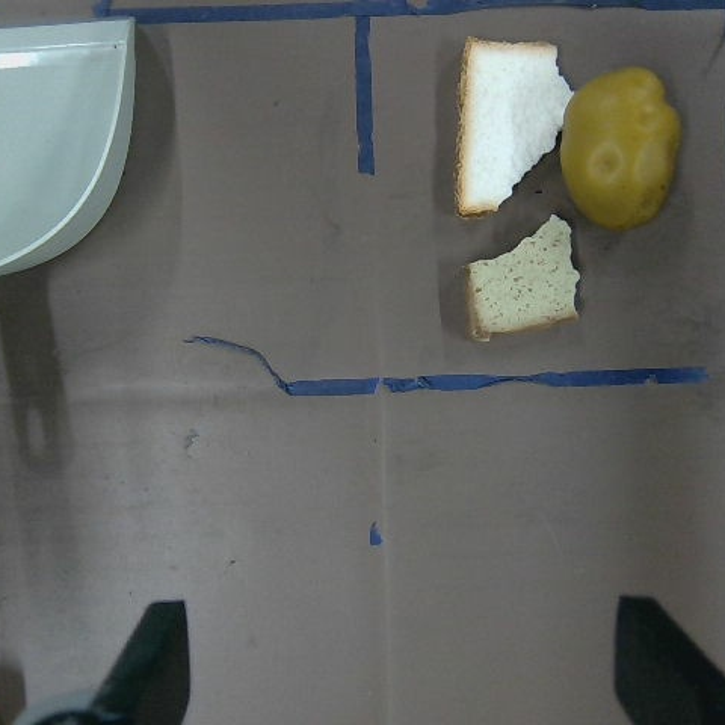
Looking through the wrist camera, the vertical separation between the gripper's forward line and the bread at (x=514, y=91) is 19.2 centimetres up.
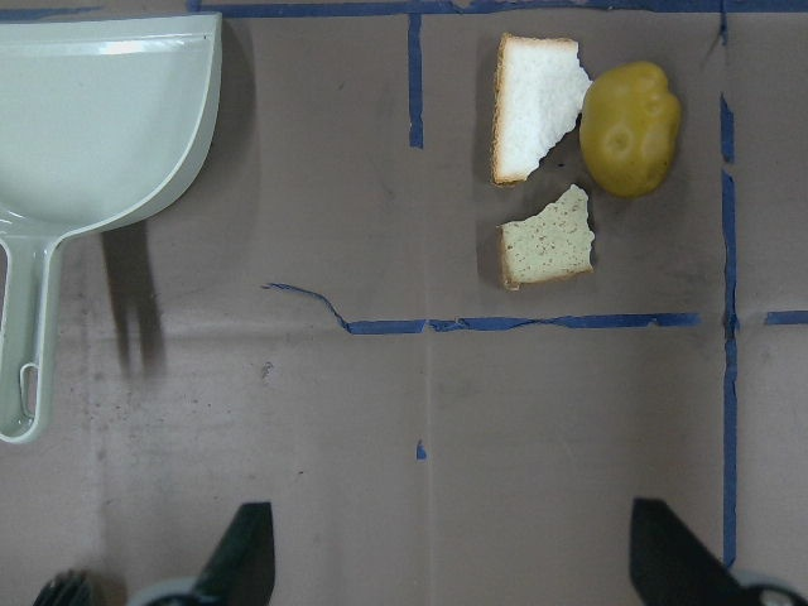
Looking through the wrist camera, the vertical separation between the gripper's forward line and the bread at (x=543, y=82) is 18.7 centimetres up.
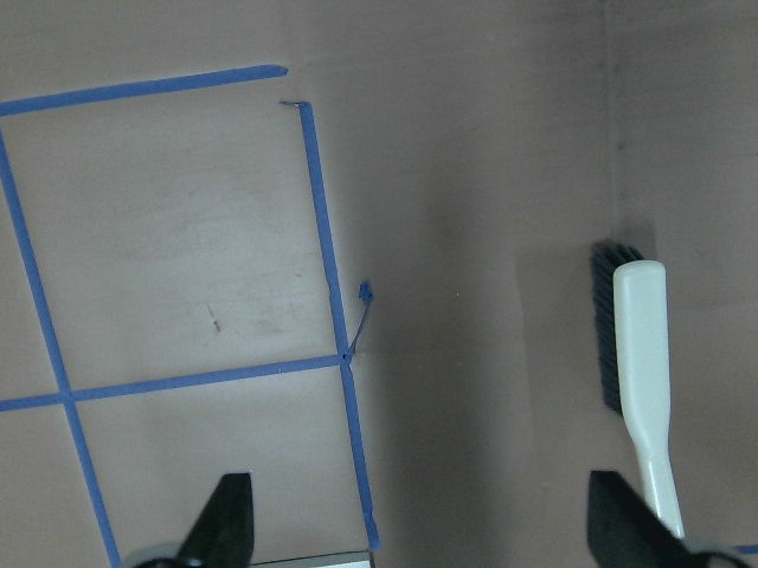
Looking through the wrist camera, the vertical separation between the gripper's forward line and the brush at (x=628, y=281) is 3.3 centimetres up.
